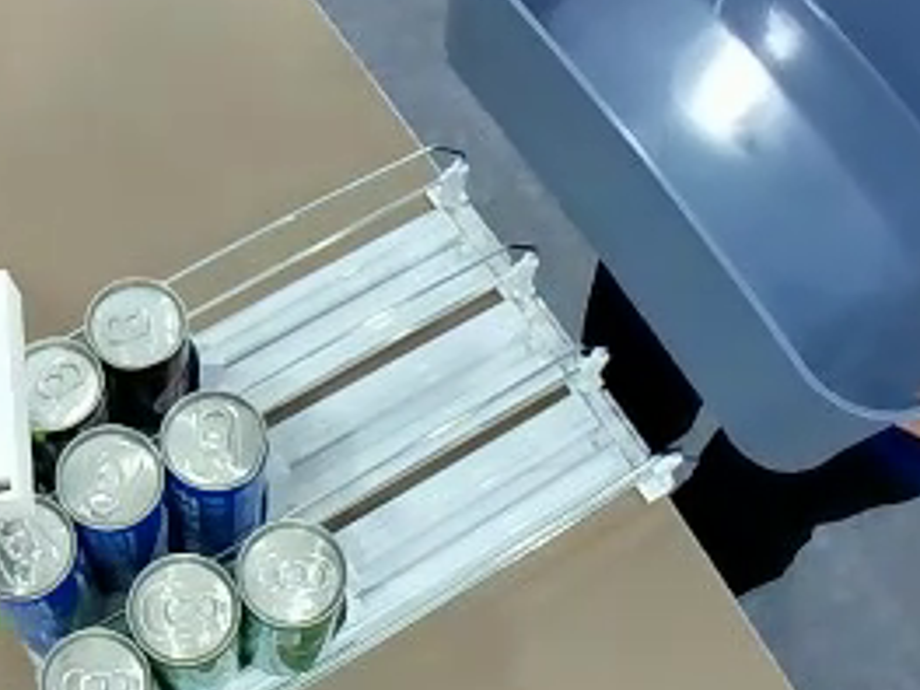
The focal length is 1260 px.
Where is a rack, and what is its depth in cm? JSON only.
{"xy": [449, 429], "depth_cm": 75.0}
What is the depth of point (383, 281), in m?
0.779
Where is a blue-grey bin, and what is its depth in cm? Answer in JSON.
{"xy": [813, 148], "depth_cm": 55.6}
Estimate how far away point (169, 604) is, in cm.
56.9
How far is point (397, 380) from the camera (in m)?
0.758
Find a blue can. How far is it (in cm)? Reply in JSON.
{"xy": [215, 432], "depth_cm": 59.7}
